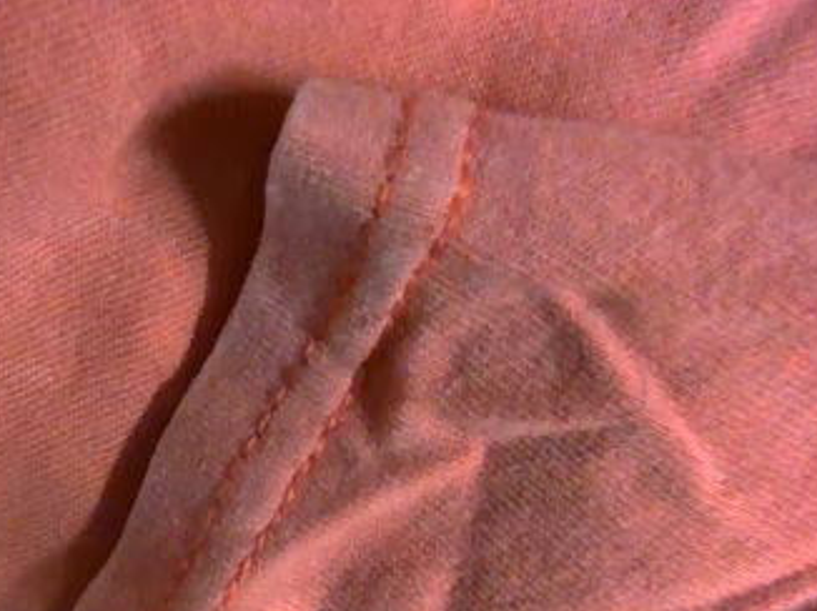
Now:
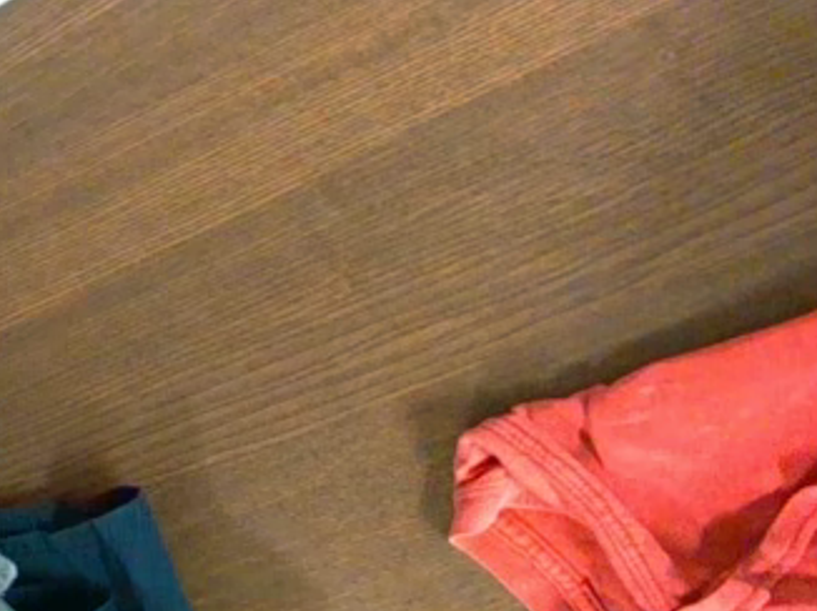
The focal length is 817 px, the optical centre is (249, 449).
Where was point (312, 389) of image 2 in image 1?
out of view
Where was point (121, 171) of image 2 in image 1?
out of view
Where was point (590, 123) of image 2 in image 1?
out of view
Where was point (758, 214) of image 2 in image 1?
out of view
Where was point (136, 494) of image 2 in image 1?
out of view
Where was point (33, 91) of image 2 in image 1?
out of view
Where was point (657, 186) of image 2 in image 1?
out of view
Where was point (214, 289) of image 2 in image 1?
out of view
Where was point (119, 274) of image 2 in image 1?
out of view
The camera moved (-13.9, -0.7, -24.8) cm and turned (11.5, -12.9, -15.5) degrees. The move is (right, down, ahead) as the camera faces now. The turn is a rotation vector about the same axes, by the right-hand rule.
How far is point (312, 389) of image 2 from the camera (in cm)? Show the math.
In image 1: out of view, so can't triangulate
Depth ≈ 36.9 cm
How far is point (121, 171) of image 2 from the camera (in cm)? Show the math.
In image 1: out of view, so can't triangulate
Depth ≈ 39.0 cm
